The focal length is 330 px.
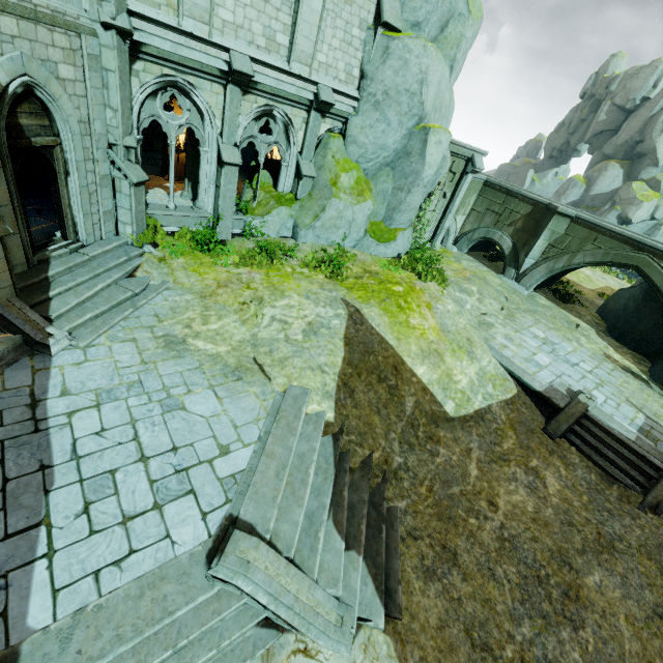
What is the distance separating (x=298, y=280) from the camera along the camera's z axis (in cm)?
1176

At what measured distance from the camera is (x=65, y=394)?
658 cm

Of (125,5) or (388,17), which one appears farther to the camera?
(388,17)

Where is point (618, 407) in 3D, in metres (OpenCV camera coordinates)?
(10.77, 2.85, 12.41)

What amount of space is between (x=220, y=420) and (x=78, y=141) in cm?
790

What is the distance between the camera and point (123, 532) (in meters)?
5.02

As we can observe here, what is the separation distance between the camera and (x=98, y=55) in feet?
26.6

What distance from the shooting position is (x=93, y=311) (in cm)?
833

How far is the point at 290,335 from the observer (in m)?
9.64

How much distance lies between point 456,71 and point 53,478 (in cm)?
1855

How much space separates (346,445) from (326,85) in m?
12.1

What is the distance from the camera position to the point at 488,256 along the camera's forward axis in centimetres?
2431

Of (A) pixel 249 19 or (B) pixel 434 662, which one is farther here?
(A) pixel 249 19

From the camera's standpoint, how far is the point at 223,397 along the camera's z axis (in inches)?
299

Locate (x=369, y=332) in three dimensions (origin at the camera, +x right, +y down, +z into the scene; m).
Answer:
(1.22, 0.02, 10.70)

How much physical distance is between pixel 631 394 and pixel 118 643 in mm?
17771

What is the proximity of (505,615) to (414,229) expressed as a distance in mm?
14375

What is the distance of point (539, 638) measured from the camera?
21.7 feet

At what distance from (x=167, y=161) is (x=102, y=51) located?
785cm

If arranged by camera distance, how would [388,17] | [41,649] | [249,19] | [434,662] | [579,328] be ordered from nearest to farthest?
1. [41,649]
2. [434,662]
3. [249,19]
4. [388,17]
5. [579,328]

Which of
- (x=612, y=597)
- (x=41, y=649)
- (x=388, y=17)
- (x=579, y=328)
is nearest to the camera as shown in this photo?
(x=41, y=649)

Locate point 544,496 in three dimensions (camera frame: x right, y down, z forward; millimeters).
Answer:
(5865, 4552, 9133)

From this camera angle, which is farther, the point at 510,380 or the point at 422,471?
the point at 510,380
